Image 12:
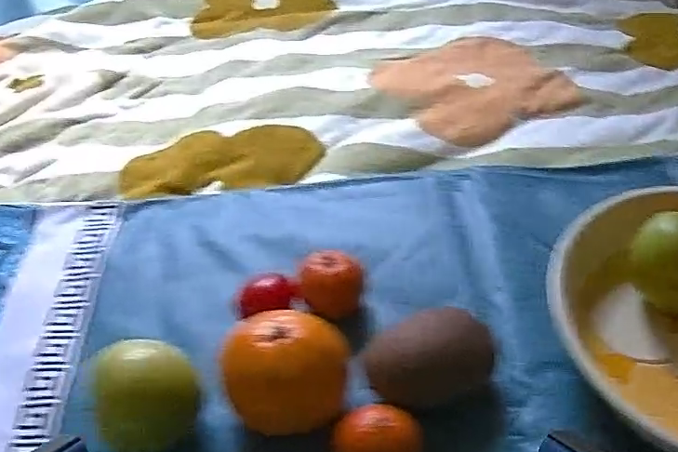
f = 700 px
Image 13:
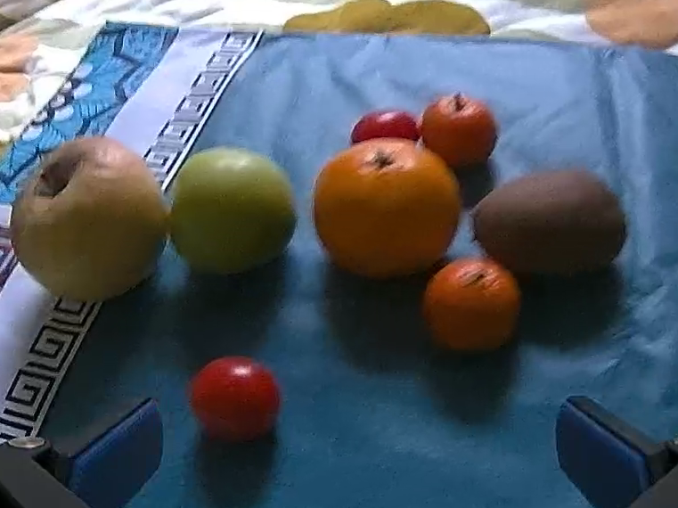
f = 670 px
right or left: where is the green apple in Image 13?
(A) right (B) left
B
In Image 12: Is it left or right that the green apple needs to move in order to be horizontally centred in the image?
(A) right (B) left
B
